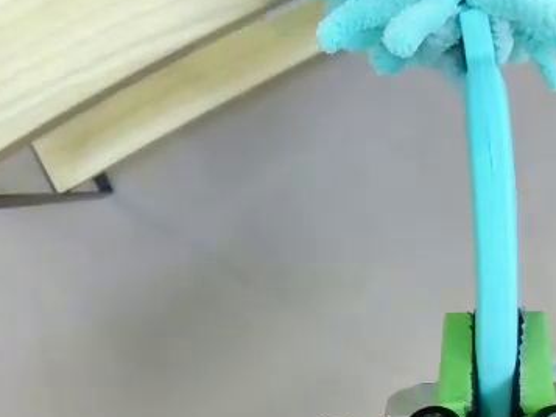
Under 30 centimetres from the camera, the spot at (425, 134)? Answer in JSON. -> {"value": false}
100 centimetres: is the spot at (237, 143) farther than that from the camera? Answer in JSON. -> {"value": false}
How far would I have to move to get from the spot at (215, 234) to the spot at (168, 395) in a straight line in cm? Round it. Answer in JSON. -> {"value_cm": 15}
